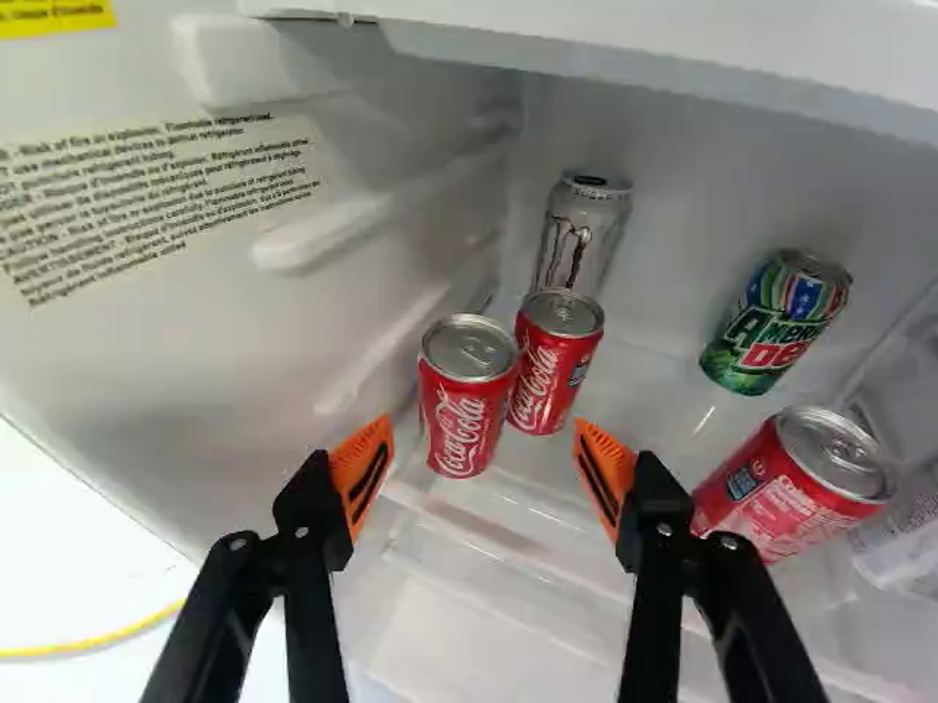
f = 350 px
Query: How far should the jaws open to grab the green can at (777, 325), in cm? Just the number.
Result: 6.8
Query: What's the minimum gripper opening that fits around the red can at (465, 410), in cm? Just the number.
Result: 5.1
Query: Depth reading at the silver can at (582, 242), in cm? Just the number.
Result: 27.0
Query: So how far away from us is the green can at (777, 325) in this picture, in cm? Just the number.
Result: 27.8
